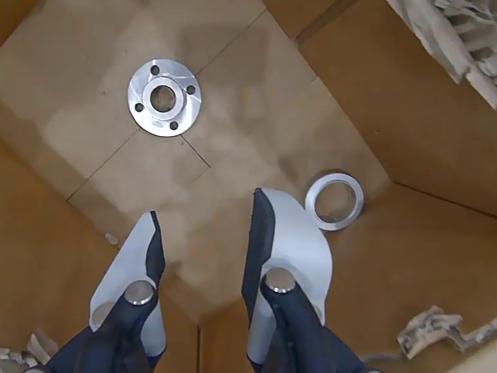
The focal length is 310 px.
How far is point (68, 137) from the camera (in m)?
0.25
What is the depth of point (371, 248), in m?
0.23
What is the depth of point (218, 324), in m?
0.29
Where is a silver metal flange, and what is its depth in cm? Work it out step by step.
Location: (163, 92)
Edge pixels: (164, 59), (164, 136)
Span in the image = 136 - 59 = 77 px
Real span ≈ 6.0 cm
Depth = focal length · real span / span in the image = 310 · 6.0 / 77 = 24.2 cm
